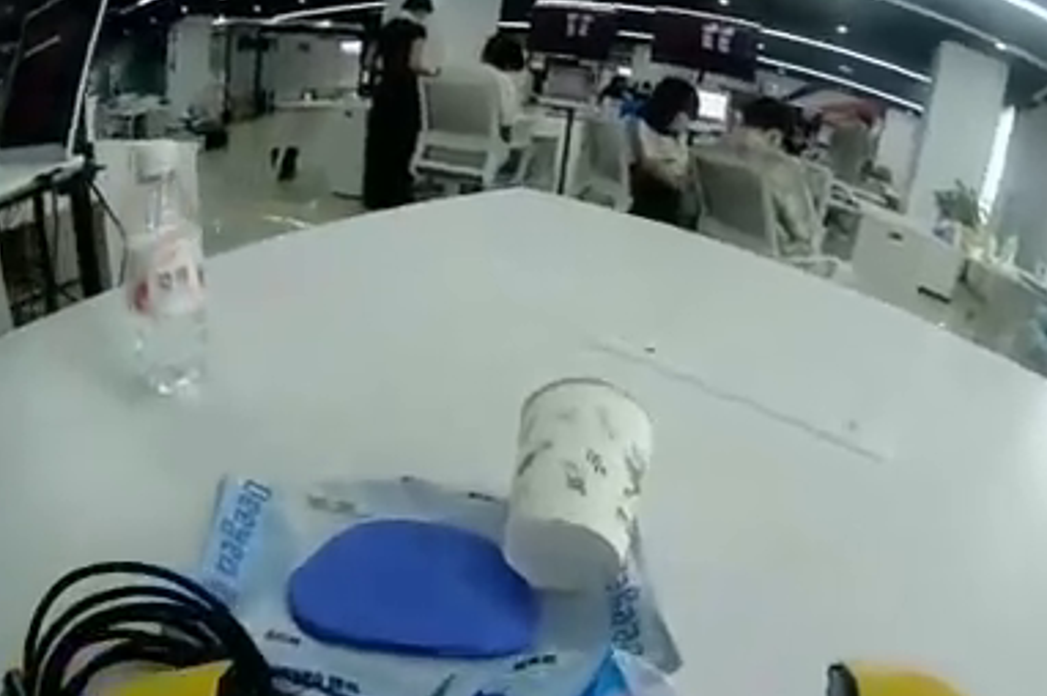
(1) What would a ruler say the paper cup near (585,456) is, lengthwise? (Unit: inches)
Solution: roughly 3.8 in
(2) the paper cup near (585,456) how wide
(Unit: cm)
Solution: roughly 5.5 cm
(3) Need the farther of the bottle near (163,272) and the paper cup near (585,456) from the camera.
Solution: the bottle
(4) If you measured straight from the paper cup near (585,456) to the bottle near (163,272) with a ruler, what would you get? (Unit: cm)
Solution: roughly 29.4 cm
